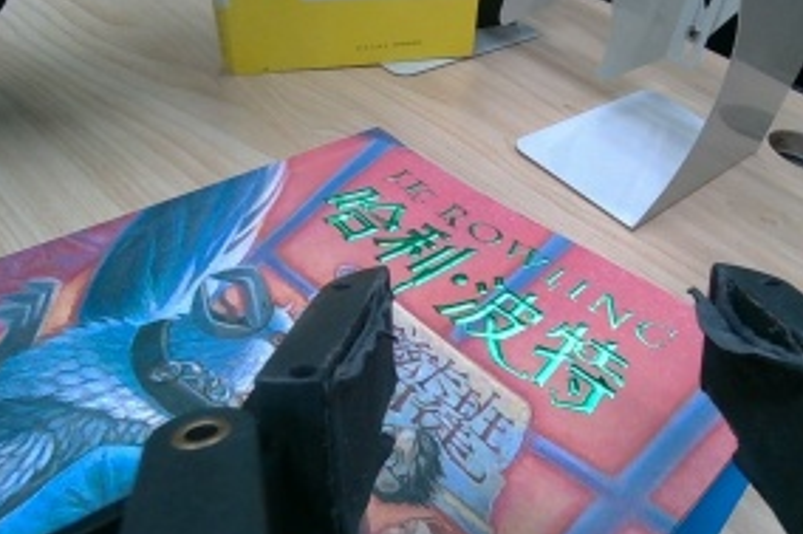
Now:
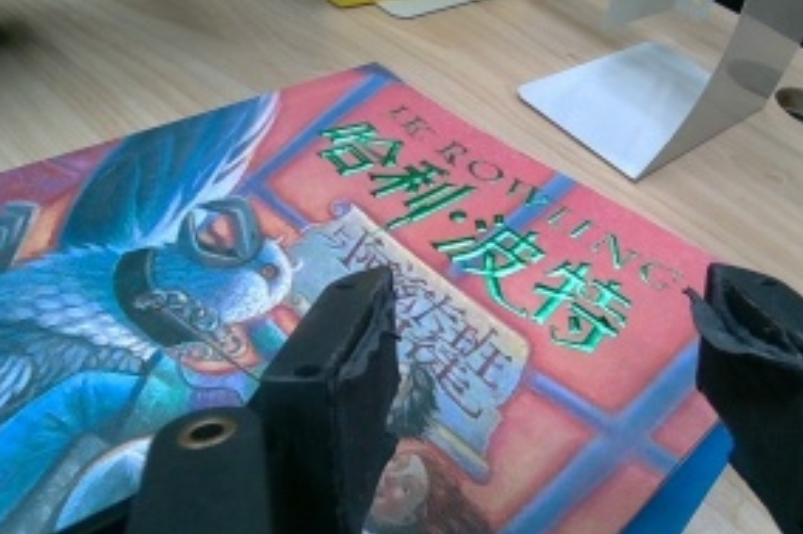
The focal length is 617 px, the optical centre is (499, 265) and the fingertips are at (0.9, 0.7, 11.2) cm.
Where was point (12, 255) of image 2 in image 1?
[35, 332]
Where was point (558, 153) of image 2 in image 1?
[556, 204]
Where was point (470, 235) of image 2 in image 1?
[472, 298]
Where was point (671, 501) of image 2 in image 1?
out of view
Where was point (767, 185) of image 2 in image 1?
[763, 228]
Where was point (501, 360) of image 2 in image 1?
[504, 423]
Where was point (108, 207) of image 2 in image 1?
[125, 280]
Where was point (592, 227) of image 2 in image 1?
[589, 287]
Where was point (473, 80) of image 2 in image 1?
[473, 135]
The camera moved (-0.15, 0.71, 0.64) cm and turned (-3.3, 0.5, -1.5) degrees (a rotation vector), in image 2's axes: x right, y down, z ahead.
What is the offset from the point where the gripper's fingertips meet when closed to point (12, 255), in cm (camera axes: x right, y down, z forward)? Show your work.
Match in image 1: (35, 332)
Lens distortion: small
Without the rotation = (35, 332) rotated by (3.3, -0.5, 1.5) degrees = (27, 284)
Disparity in y = 284 - 255 = 29 px
Pixels from centre = 284 - 265 = 19 px
Depth = (focal length * move down - pixels from centre * move ahead) / disparity = (617 * 0.71 - 19 * 0.64) / 29 = (438.07 - 12.16) / 29 = 425.91 / 29 = 14.7 cm
Right of the camera = (x - centre x) * depth / focal length = (12 - 499) * 14.7 / 617 = -11.6 cm
Down from the camera = (y - centre y) * depth / focal length = (255 - 265) * 14.7 / 617 = -0.2 cm
From the fingertips = (right, down, depth) - fingertips = (-11.6, -0.2, 14.7) - (0.9, 0.7, 11.2) = (-12.5, -0.9, 3.5) cm
Between the fingers? no
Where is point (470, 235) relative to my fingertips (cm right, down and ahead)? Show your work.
Match in image 1: (472, 298)
Lens distortion: small
Without the rotation = (472, 298) rotated by (3.3, -0.5, 1.5) degrees = (466, 262)
Disparity in y = 262 - 235 = 27 px
Pixels from centre = 262 - 265 = -3 px
Depth = (focal length * move down - pixels from centre * move ahead) / disparity = (617 * 0.71 - (-3) * 0.64) / 27 = (438.07 - (-1.92)) / 27 = 439.99 / 27 = 16.3 cm
Right of the camera = (x - centre x) * depth / focal length = (470 - 499) * 16.3 / 617 = -0.8 cm
Down from the camera = (y - centre y) * depth / focal length = (235 - 265) * 16.3 / 617 = -0.8 cm
From the fingertips = (right, down, depth) - fingertips = (-0.8, -0.8, 16.3) - (0.9, 0.7, 11.2) = (-1.7, -1.5, 5.1) cm
Between the fingers? no
